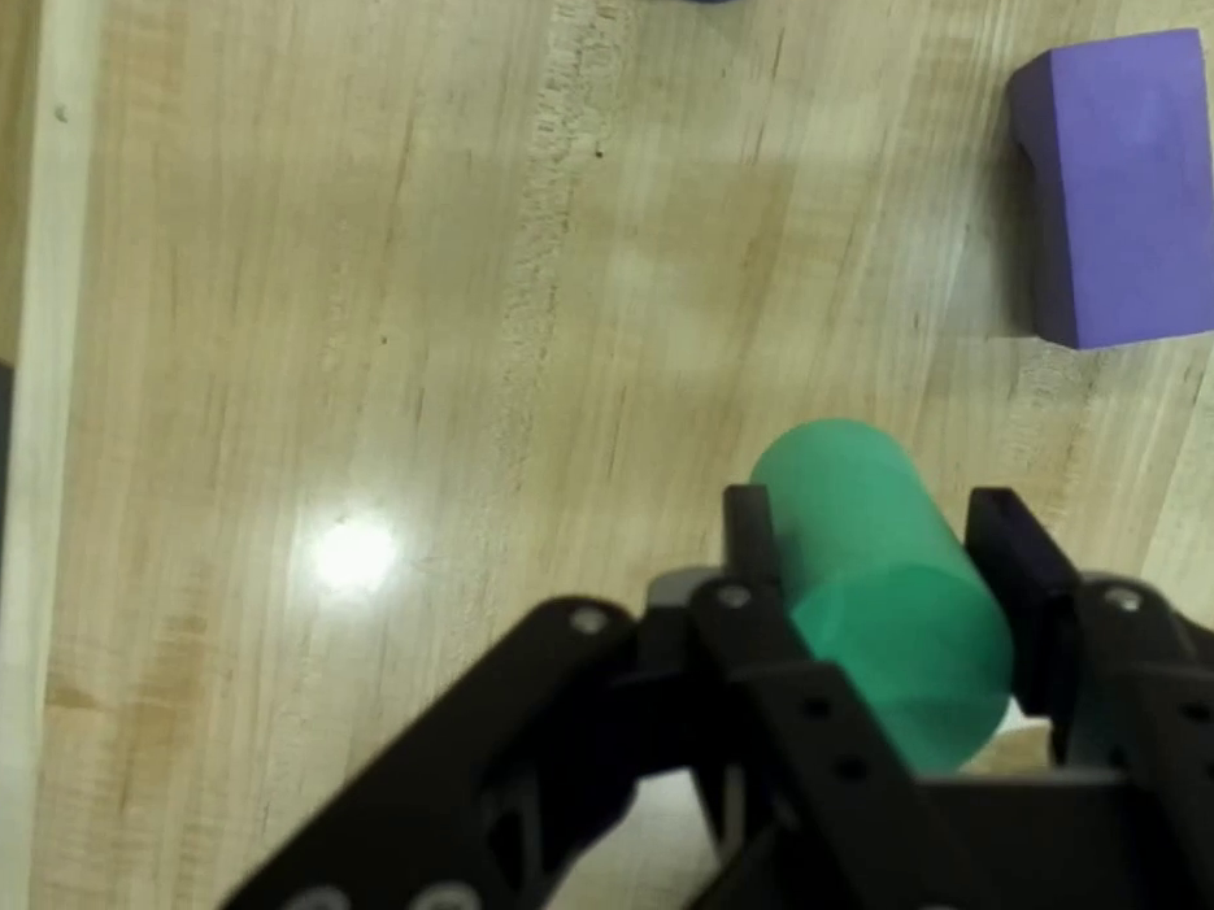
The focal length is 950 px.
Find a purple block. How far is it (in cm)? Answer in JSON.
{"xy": [1112, 94], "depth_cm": 23.9}
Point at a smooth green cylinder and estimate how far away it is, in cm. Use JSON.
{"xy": [899, 615], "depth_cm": 13.8}
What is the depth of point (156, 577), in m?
0.320
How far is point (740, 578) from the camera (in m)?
0.128
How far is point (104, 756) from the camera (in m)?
0.333
